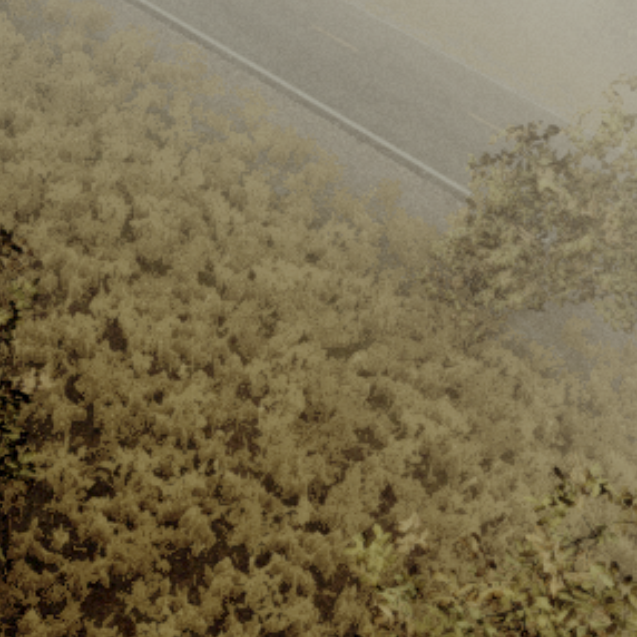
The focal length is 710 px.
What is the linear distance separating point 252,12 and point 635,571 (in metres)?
15.6

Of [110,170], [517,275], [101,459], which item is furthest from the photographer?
[110,170]

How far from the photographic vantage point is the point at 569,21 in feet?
93.4

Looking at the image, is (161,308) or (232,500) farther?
(161,308)

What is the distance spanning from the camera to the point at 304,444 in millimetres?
8528

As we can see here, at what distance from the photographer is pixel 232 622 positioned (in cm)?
715

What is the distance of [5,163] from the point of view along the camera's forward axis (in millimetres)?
10528

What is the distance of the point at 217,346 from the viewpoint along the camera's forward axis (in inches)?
380

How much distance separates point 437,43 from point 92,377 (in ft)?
58.1

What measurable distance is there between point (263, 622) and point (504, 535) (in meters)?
3.15

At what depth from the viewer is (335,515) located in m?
8.41

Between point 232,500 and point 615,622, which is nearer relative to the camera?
point 615,622

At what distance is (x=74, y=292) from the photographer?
384 inches

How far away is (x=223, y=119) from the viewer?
13786 mm

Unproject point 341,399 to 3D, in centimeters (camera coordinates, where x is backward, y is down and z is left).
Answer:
(-895, 97, -31)

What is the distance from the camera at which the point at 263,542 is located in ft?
25.7

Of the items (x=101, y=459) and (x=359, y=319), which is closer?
(x=101, y=459)

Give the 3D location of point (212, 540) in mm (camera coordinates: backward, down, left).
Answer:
(-7595, 2233, 1067)

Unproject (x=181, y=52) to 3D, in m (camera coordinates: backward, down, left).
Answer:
(-15.87, -6.10, 3.09)

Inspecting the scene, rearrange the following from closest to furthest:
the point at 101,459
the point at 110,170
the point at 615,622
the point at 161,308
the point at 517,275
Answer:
the point at 615,622 → the point at 101,459 → the point at 161,308 → the point at 517,275 → the point at 110,170

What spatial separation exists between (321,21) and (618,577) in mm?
15922

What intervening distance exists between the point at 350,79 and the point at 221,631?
1348cm

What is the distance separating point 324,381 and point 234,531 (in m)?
2.26
